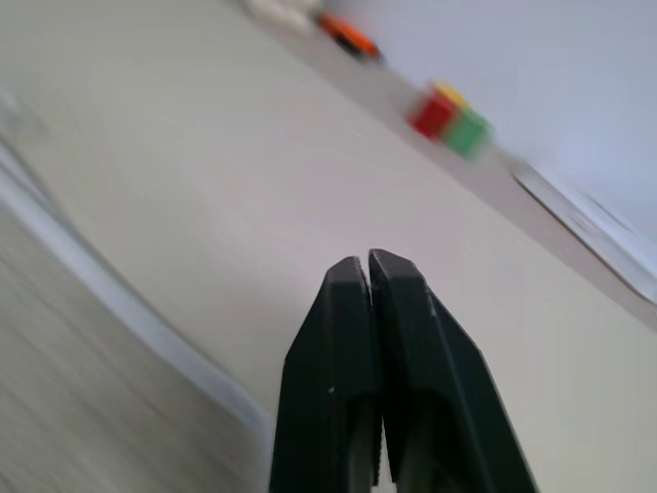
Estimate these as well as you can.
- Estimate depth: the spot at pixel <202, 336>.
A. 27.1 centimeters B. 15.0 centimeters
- B
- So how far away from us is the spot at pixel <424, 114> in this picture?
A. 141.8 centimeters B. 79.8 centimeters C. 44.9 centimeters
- C
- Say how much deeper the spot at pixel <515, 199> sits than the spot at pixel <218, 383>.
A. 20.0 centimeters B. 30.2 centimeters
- B
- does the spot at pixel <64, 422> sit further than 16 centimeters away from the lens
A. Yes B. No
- B
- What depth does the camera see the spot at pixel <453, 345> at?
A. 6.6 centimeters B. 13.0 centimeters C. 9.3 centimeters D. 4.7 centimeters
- A
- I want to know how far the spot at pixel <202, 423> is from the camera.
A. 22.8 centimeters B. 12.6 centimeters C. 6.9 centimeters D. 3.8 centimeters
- B
